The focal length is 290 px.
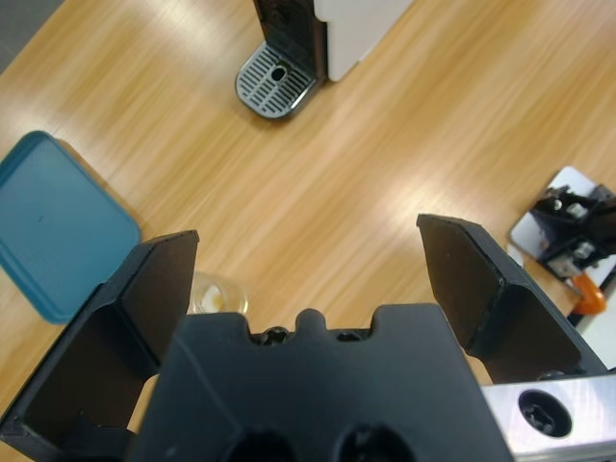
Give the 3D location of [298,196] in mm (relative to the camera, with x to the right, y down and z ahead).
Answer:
(-19, -65, 350)

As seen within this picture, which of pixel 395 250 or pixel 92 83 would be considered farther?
pixel 92 83

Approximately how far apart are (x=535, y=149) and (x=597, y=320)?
207mm

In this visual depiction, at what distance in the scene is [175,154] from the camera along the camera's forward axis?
14.47 inches

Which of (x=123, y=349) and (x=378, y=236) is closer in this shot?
(x=123, y=349)

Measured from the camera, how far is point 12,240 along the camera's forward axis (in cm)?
37.7

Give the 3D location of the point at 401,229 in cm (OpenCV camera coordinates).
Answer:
(10.4, -2.4, 33.8)

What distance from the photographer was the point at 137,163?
0.371 m

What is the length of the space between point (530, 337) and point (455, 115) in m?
0.349

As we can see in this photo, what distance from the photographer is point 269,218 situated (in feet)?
1.151

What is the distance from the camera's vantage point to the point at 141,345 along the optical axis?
3.25 inches

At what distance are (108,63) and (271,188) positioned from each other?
294 millimetres

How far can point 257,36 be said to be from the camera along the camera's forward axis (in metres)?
0.371

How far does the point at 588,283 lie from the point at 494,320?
1.053 ft

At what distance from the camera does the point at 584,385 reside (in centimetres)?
4.9

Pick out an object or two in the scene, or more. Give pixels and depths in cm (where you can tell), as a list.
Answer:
- drip tray [276,78]: 34.0 cm
- glass [217,294]

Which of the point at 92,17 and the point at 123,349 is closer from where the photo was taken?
the point at 123,349

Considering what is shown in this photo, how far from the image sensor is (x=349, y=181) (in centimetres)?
34.7
